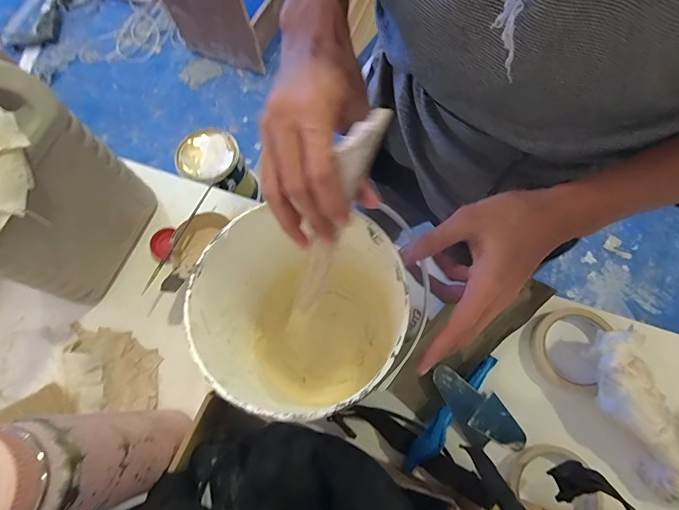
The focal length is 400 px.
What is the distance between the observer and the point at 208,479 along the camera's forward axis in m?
0.401

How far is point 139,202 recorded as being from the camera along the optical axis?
1.744ft

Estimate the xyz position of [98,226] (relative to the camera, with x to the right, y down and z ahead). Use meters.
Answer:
(-0.280, -0.033, 0.481)

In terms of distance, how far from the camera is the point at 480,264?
0.945 ft

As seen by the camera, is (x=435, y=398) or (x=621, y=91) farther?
(x=435, y=398)

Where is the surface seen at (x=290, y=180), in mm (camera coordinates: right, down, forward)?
(-31, -48, 261)

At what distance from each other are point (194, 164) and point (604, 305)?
4.300 ft

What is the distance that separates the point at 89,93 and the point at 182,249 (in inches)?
63.59

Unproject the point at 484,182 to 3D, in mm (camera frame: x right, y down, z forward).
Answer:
(158, -78, 422)

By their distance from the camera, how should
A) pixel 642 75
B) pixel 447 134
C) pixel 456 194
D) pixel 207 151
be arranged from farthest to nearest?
pixel 207 151 → pixel 456 194 → pixel 447 134 → pixel 642 75

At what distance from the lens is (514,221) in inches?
11.22

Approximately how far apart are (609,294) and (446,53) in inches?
50.75

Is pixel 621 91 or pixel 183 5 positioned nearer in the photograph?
pixel 621 91

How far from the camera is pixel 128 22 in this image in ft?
6.188

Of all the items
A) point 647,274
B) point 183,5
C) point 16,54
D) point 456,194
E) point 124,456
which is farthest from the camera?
point 16,54

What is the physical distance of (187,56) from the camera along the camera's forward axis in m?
1.804

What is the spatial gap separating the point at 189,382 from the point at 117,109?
1.616 m

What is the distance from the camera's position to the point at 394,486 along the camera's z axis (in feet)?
1.109

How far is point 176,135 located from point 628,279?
1.783 meters

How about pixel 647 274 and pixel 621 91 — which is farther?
pixel 647 274

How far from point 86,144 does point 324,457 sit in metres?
0.396

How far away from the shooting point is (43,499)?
0.254m

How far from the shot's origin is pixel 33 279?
430 millimetres
